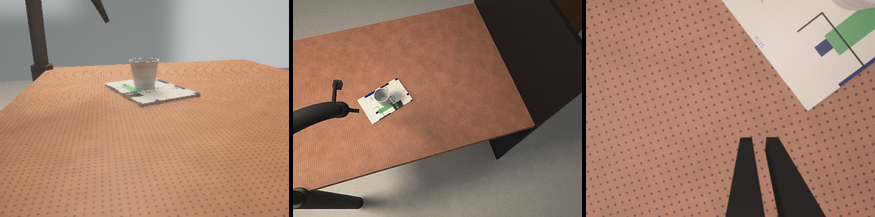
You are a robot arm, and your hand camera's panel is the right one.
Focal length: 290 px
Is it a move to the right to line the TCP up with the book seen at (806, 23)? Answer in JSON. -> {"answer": true}
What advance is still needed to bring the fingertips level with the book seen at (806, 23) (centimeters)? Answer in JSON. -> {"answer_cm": 18.8}
